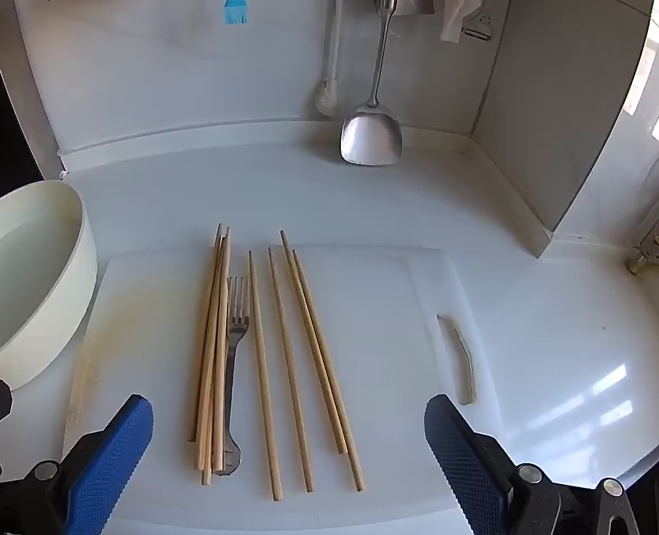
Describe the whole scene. A white cutting board lies on a pale counter, with several wooden chopsticks and a fork on it. A cream bowl sits at the left edge, and a metal spatula hangs against the tiled wall at the back. Two dark gripper fingers with blue pads reach in from the bottom corners.
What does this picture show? It shows a kitchen counter with wooden chopsticks and a metal fork laid out on a white cutting board, between two gripper fingers.
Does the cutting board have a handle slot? Yes, there is a slot near its right side.
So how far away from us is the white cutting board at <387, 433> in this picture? Around 25.0cm.
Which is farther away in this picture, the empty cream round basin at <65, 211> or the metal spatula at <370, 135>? The metal spatula.
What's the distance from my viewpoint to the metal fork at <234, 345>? Around 27.9cm.
